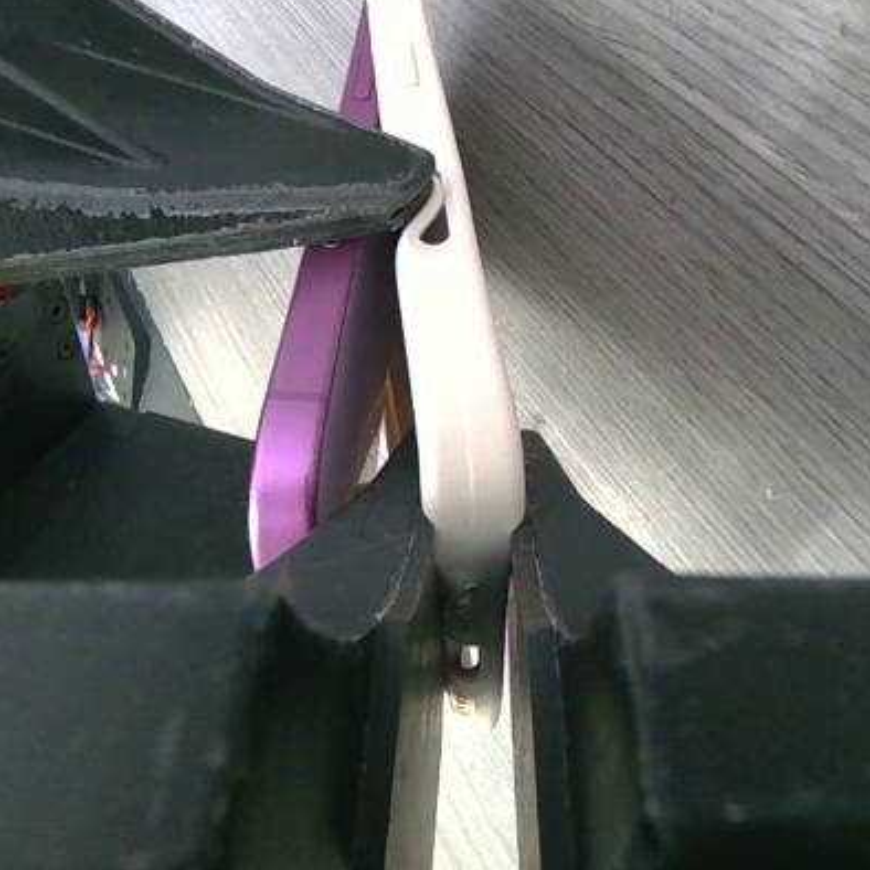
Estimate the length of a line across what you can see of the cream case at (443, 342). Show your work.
Physical size ~ 1.1 cm
Edges: (408, 347), (495, 337)
Size in the image = sqrt((495 - 408)**2 + (347 - 337)**2) = 88 px
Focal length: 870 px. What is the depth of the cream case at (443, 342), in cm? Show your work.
Depth = focal length * physical size / size in the image = 870 * 1.1 / 88 = 10.9 cm
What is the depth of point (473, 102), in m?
0.207
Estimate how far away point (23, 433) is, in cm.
17.4
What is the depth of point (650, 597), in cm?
3.5
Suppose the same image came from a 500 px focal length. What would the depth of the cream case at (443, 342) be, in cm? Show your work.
Depth = focal length * physical size / size in the image = 500 * 1.1 / 88 = 6.2 cm
